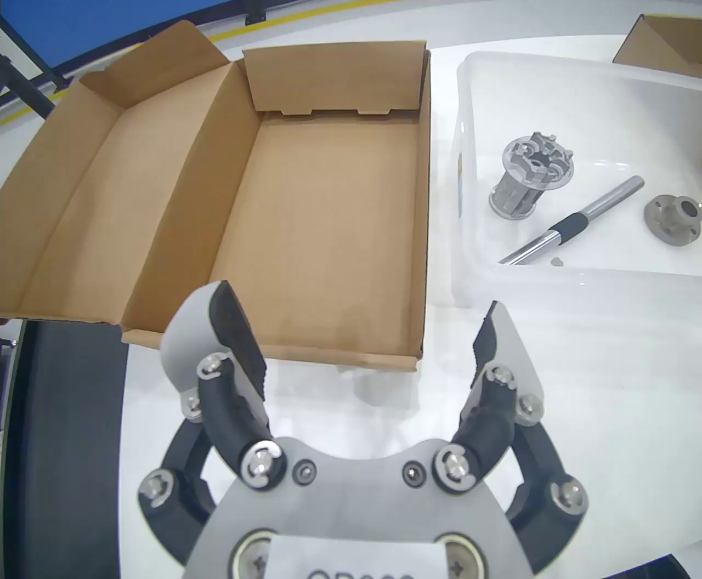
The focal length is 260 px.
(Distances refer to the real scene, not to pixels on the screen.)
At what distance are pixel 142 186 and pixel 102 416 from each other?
0.236m

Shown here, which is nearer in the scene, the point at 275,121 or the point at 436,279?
the point at 436,279

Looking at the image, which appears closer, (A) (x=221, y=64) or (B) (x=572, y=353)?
(B) (x=572, y=353)

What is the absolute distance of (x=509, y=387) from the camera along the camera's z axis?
0.078m

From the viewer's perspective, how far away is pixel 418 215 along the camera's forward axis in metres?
0.229

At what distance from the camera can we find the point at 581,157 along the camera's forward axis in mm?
262

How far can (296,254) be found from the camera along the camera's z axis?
0.274m

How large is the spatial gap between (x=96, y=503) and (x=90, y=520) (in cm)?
1.6

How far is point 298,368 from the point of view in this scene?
23.8cm

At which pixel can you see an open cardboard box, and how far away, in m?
[323,231], 0.278 m

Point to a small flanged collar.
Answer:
(674, 216)

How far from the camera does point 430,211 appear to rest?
0.876 ft

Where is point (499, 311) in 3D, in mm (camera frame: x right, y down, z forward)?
(63, 8, 105)

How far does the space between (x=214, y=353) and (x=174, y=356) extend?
13 millimetres

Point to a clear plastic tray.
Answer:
(472, 165)

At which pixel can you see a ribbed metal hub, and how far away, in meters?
[532,176], 0.203 meters

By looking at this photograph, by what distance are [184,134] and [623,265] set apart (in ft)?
1.494

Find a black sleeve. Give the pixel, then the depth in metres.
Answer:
[573,220], 0.221 metres

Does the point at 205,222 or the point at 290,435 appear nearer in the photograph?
the point at 290,435

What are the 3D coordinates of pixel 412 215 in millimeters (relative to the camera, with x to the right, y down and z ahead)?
(69, -78, 266)

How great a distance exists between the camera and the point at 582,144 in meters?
0.252

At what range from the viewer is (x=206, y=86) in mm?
290
